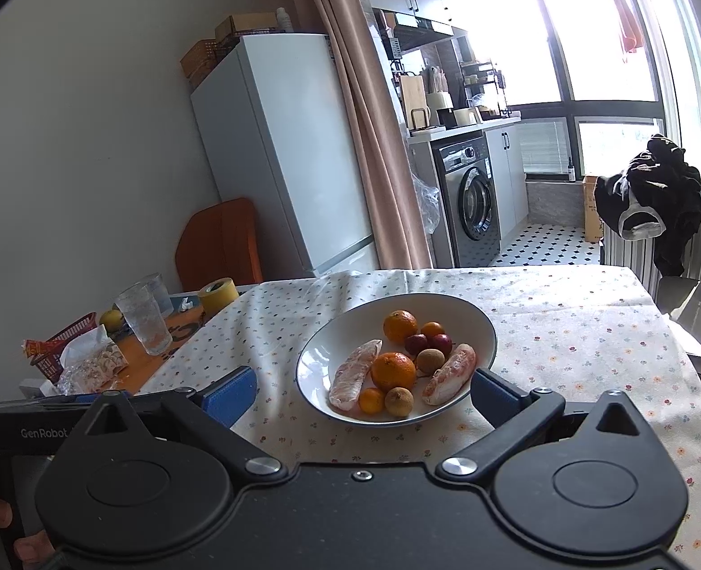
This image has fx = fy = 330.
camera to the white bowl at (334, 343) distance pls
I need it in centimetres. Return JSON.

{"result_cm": 38.9}

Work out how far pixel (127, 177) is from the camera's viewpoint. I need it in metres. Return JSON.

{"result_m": 1.099}

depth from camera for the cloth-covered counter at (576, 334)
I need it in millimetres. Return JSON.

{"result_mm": 303}

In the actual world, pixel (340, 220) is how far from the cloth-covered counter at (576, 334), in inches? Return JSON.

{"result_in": 39.3}

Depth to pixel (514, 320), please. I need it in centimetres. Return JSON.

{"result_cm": 36.7}

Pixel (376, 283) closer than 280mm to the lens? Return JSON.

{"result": false}

